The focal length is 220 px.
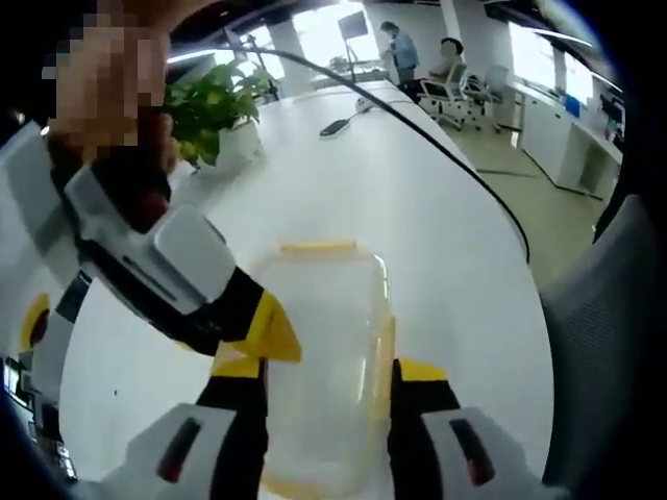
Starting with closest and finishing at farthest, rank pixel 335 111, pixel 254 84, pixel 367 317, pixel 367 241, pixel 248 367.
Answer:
1. pixel 248 367
2. pixel 367 317
3. pixel 367 241
4. pixel 254 84
5. pixel 335 111

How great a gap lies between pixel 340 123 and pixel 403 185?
36.3 centimetres

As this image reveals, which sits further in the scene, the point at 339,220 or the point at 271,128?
the point at 271,128

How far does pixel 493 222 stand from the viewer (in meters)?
0.234

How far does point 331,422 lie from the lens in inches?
5.83

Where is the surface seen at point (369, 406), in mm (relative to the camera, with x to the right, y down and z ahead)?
(32, 124, 151)

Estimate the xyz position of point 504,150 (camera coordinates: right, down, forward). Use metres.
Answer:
(2.059, -1.274, 1.749)

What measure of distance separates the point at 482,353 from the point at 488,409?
0.181ft

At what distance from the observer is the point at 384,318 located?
19.9cm

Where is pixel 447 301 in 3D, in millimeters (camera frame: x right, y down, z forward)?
(115, 42, 192)

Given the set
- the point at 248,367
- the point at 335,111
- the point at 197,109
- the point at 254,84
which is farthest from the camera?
the point at 335,111

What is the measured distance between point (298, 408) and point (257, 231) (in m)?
0.252

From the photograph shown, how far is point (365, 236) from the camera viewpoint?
0.874 feet

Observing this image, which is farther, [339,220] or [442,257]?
[339,220]

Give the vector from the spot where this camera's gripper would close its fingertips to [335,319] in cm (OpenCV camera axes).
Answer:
(0.7, 0.9, 8.6)

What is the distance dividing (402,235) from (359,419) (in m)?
0.203

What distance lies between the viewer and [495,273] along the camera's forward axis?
0.193 metres

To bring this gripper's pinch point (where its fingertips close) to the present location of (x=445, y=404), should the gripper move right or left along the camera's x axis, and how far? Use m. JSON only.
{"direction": "right", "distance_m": 0.043}

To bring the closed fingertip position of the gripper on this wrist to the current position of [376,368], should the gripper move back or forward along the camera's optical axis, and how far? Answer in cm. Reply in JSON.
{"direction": "forward", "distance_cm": 4.7}

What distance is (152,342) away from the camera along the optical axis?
0.777 feet

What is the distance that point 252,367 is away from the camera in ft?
0.306

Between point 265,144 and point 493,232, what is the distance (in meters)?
0.642

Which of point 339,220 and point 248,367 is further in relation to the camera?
point 339,220

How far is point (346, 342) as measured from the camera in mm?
193

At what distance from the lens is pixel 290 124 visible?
68.5cm

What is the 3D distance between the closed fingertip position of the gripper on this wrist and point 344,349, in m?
0.074

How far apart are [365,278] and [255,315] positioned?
164 millimetres
